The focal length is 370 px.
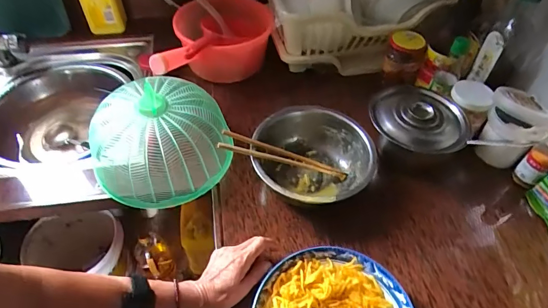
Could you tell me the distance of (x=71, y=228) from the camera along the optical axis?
1308 mm

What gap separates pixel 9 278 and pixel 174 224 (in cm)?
118.3

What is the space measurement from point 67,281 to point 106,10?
79.5 cm

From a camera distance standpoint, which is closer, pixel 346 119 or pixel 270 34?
pixel 346 119

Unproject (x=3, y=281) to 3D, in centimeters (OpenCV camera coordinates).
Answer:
(-25.6, 12.1, 35.4)

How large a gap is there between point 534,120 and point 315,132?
0.370 m

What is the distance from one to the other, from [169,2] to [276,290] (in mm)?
809

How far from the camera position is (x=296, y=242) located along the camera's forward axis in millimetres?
594

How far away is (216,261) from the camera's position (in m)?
0.528

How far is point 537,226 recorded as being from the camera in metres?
0.639

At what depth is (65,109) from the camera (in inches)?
36.23

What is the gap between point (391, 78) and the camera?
0.753m

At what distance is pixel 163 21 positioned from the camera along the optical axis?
40.02 inches

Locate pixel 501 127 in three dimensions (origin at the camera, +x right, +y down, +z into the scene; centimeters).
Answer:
(41.6, -4.8, 68.2)

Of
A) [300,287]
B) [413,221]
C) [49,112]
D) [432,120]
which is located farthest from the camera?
[49,112]

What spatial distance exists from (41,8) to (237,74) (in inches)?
22.26

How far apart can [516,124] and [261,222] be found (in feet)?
1.604

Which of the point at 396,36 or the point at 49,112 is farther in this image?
the point at 49,112

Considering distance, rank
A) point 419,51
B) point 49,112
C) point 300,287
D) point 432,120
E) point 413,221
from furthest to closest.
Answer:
point 49,112, point 419,51, point 432,120, point 413,221, point 300,287

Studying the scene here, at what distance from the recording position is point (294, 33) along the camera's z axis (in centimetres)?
76.0

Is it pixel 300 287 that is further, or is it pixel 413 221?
pixel 413 221

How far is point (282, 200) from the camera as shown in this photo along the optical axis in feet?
2.052

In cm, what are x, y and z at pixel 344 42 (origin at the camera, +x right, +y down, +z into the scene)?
(15.3, -24.0, 80.4)
